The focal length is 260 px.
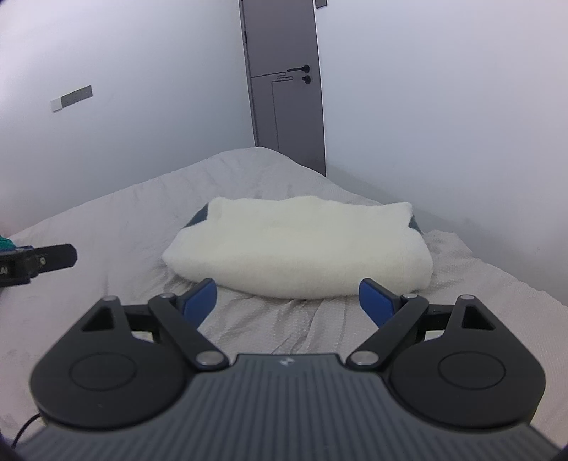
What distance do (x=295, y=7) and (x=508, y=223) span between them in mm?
1429

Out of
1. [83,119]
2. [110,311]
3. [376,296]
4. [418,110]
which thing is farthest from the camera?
[83,119]

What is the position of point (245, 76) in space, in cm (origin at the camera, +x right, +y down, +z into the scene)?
(-32.4, -114.9, 187.8)

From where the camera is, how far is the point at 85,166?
1430mm

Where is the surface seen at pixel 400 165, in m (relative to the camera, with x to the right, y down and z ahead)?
(0.459, -0.212, 0.958)

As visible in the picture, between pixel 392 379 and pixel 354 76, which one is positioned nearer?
pixel 392 379

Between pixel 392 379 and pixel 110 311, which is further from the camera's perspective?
pixel 110 311

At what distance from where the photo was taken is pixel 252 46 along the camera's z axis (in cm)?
166.2

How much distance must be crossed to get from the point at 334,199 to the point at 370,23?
0.769 meters

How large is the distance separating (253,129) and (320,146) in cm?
92.7

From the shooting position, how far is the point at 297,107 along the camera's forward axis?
146.8 centimetres

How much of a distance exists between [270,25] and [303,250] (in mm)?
1634

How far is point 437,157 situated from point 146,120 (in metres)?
1.807

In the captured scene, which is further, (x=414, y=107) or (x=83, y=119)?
(x=83, y=119)

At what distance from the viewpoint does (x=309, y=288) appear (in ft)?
1.133

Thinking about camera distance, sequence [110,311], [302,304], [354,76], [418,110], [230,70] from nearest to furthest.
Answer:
1. [110,311]
2. [302,304]
3. [418,110]
4. [354,76]
5. [230,70]

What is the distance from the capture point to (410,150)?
0.887 meters

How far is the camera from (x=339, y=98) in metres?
1.123

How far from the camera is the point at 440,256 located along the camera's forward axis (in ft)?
1.231

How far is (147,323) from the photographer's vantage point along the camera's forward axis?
0.243 ft

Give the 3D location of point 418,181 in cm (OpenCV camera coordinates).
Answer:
(50.8, -14.0, 90.3)

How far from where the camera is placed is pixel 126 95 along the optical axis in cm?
143.5

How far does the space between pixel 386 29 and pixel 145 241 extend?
1058 millimetres
